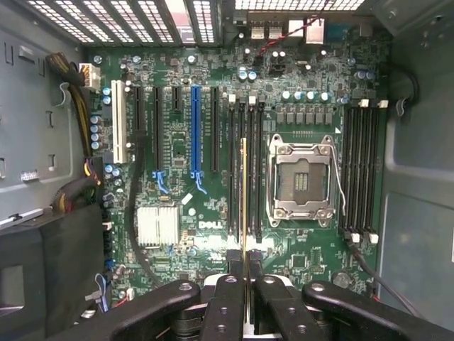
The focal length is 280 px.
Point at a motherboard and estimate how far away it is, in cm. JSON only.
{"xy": [265, 140], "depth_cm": 30.5}
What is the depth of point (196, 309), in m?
0.10
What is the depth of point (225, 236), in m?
0.32
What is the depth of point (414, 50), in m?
0.26
